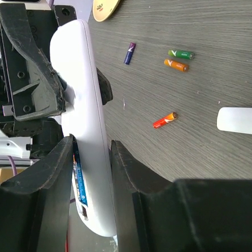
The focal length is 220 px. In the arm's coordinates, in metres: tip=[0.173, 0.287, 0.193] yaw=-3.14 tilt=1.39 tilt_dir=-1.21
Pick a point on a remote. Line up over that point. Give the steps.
Remote: pixel (82, 82)
Where the gripper would land: (244, 158)
Error right in the picture ≈ 0.024 m (as if seen from straight overhead; perspective puts the point's pixel left of the landing spot)
Error up in the picture ≈ 0.030 m
Picture right, in the arm's axes = (cos(yaw), sin(yaw)) = (cos(-3.14), sin(-3.14)) = (-1.000, -0.002)
Picture up, in the arm's axes = (-sin(yaw), cos(yaw)) = (0.002, -1.000)
Move = error right · picture right + error up · picture up = 0.024 · (-1.000, -0.002) + 0.030 · (0.002, -1.000) = (-0.024, -0.030) m
New position = tip + move = (0.173, 0.287) + (-0.024, -0.030) = (0.149, 0.257) m
Length of the move = √((-0.024)² + (-0.030)²) = 0.038 m
Lined up to begin with (within 0.02 m)? 0.038 ≥ 0.02, so no
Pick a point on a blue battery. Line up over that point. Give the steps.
Blue battery: pixel (80, 178)
Where the gripper would land: (244, 158)
Error right in the picture ≈ 0.003 m
Error up in the picture ≈ -0.023 m
Picture right, in the arm's axes = (cos(yaw), sin(yaw)) = (cos(-3.14), sin(-3.14)) = (-1.000, -0.002)
Picture up, in the arm's axes = (-sin(yaw), cos(yaw)) = (0.002, -1.000)
Move = error right · picture right + error up · picture up = 0.003 · (-1.000, -0.002) + (-0.023) · (0.002, -1.000) = (-0.003, 0.023) m
New position = tip + move = (0.173, 0.287) + (-0.003, 0.023) = (0.170, 0.310) m
Length of the move = √((-0.003)² + 0.023²) = 0.023 m
Lined up to begin with (within 0.02 m)? 0.023 ≥ 0.02, so no
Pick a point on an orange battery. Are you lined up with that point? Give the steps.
Orange battery: pixel (175, 65)
Where the gripper would land: (244, 158)
Error right in the picture ≈ -0.062 m
Error up in the picture ≈ 0.138 m
Picture right, in the arm's axes = (cos(yaw), sin(yaw)) = (cos(-3.14), sin(-3.14)) = (-1.000, -0.002)
Picture up, in the arm's axes = (-sin(yaw), cos(yaw)) = (0.002, -1.000)
Move = error right · picture right + error up · picture up = -0.062 · (-1.000, -0.002) + 0.138 · (0.002, -1.000) = (0.062, -0.138) m
New position = tip + move = (0.173, 0.287) + (0.062, -0.138) = (0.235, 0.149) m
Length of the move = √(0.062² + (-0.138)²) = 0.151 m
Lined up (within 0.02 m)? 0.151 ≥ 0.02, so no
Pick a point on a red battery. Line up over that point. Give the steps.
Red battery: pixel (164, 120)
Where the gripper would land: (244, 158)
Error right in the picture ≈ -0.096 m
Error up in the picture ≈ 0.064 m
Picture right, in the arm's axes = (cos(yaw), sin(yaw)) = (cos(-3.14), sin(-3.14)) = (-1.000, -0.002)
Picture up, in the arm's axes = (-sin(yaw), cos(yaw)) = (0.002, -1.000)
Move = error right · picture right + error up · picture up = -0.096 · (-1.000, -0.002) + 0.064 · (0.002, -1.000) = (0.096, -0.064) m
New position = tip + move = (0.173, 0.287) + (0.096, -0.064) = (0.269, 0.223) m
Length of the move = √(0.096² + (-0.064)²) = 0.115 m
Lined up to begin with (within 0.02 m)? 0.115 ≥ 0.02, so no
